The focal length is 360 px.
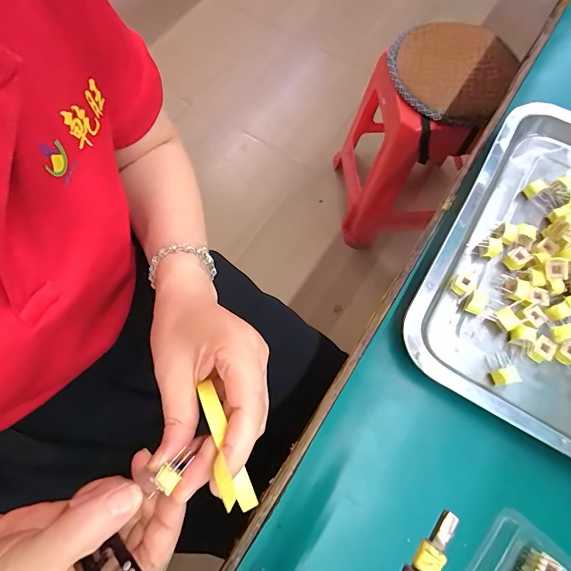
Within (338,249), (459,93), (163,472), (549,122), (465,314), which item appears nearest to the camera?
(163,472)

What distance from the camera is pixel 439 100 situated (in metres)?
0.780

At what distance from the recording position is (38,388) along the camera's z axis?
25.9 cm

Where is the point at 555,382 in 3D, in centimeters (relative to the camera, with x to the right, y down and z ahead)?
(20.3, 7.3, 27.5)

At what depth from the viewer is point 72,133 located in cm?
22.3

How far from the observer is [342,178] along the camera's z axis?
3.699ft

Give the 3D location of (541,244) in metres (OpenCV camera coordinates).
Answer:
(0.213, -0.034, 0.304)

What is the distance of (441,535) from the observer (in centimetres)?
14.0

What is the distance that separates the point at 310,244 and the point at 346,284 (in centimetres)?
20.3

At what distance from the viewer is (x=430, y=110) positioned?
0.729m

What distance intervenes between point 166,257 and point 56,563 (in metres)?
0.186

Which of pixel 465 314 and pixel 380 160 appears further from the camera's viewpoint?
pixel 380 160

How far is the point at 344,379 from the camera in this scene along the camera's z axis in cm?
28.1

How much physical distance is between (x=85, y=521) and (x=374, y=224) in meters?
0.990

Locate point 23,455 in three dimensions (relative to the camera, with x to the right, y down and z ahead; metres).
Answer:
(-0.228, 0.148, 0.318)

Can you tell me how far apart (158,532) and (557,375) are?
0.293 m

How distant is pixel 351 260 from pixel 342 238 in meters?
0.077

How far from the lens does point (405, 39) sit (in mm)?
761

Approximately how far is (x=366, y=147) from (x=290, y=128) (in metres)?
0.370

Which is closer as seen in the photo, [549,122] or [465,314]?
[465,314]

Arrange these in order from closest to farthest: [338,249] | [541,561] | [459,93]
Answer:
[541,561]
[459,93]
[338,249]

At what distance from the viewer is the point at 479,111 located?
740 mm

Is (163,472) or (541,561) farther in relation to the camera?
(541,561)
